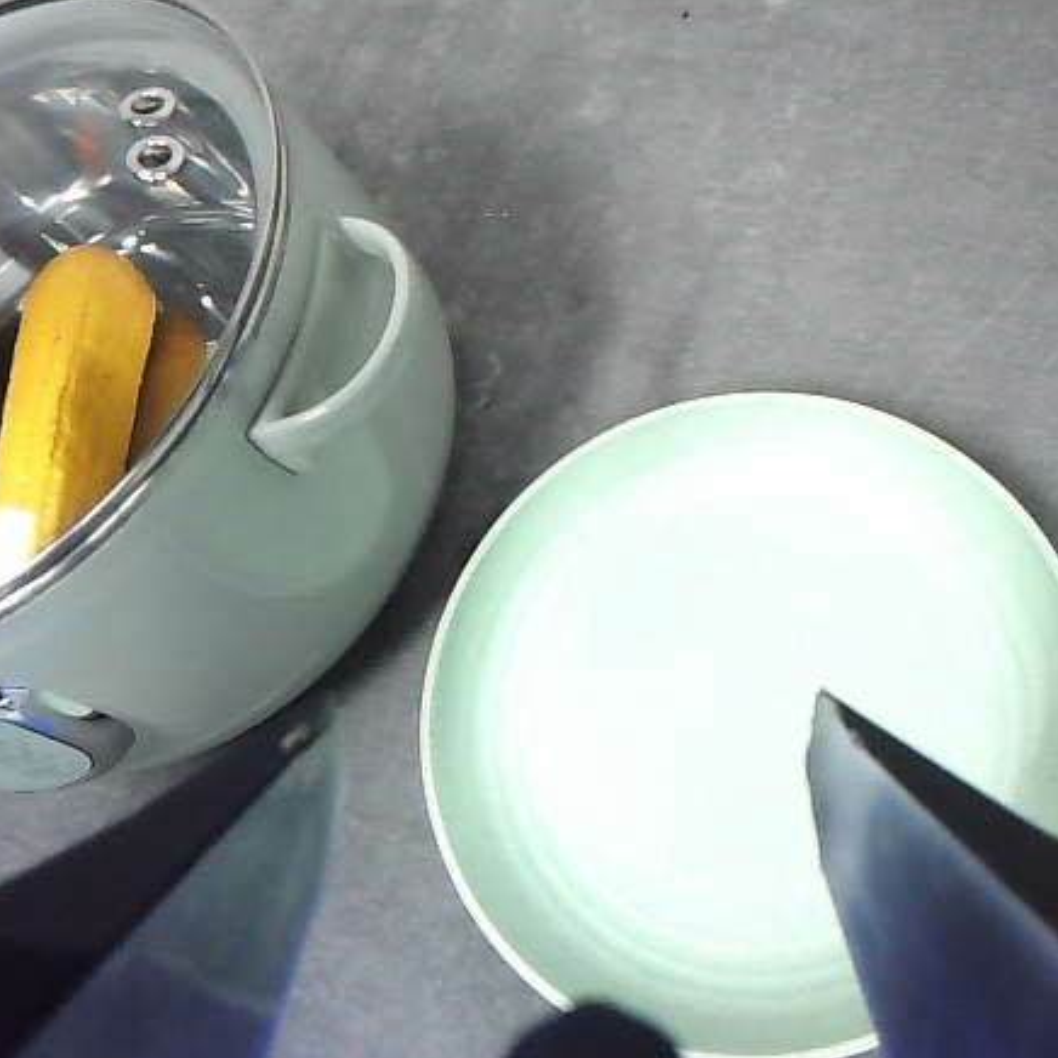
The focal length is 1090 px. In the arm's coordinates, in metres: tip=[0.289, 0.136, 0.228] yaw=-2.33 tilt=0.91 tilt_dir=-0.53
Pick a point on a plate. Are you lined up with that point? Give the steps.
Plate: at (743, 552)
Spot straight below the gripper: (771, 954)
Gap right in the picture ≈ 0.001 m
Gap up in the picture ≈ 0.124 m
Picture right, in the arm's axes = (cos(yaw), sin(yaw)) = (cos(-2.33), sin(-2.33)) = (-0.688, -0.725)
Picture up, in the arm's axes = (-sin(yaw), cos(yaw)) = (0.725, -0.688)
Move = gap right × picture right + gap up × picture up = 0.001 × (-0.688, -0.725) + 0.124 × (0.725, -0.688) = (0.089, -0.086) m
New position = tip + move = (0.289, 0.136) + (0.089, -0.086) = (0.378, 0.050) m
Length of the move = √(0.089² + (-0.086)²) = 0.124 m
Lined up (within 0.02 m)? 0.124 ≥ 0.02, so no
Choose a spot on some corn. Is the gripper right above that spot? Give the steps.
Corn: at (86, 326)
Spot straight below the gripper: (771, 954)
Gap right in the picture ≈ -0.215 m
Gap up in the picture ≈ 0.202 m
Picture right, in the arm's axes = (cos(yaw), sin(yaw)) = (cos(-2.33), sin(-2.33)) = (-0.688, -0.725)
Picture up, in the arm's axes = (-sin(yaw), cos(yaw)) = (0.725, -0.688)
Move = gap right × picture right + gap up × picture up = -0.215 × (-0.688, -0.725) + 0.202 × (0.725, -0.688) = (0.294, 0.017) m
New position = tip + move = (0.289, 0.136) + (0.294, 0.017) = (0.583, 0.153) m
Length of the move = √(0.294² + 0.017²) = 0.294 m
Lined up (within 0.02 m)? 0.294 ≥ 0.02, so no
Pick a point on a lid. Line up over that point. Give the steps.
Lid: at (103, 120)
Spot straight below the gripper: (771, 954)
Gap right in the picture ≈ -0.190 m
Gap up in the picture ≈ 0.251 m
Picture right, in the arm's axes = (cos(yaw), sin(yaw)) = (cos(-2.33), sin(-2.33)) = (-0.688, -0.725)
Picture up, in the arm's axes = (-sin(yaw), cos(yaw)) = (0.725, -0.688)
Move = gap right × picture right + gap up × picture up = -0.190 × (-0.688, -0.725) + 0.251 × (0.725, -0.688) = (0.313, -0.035) m
New position = tip + move = (0.289, 0.136) + (0.313, -0.035) = (0.602, 0.101) m
Length of the move = √(0.313² + (-0.035)²) = 0.315 m
Lined up to begin with (within 0.02 m)? 0.315 ≥ 0.02, so no
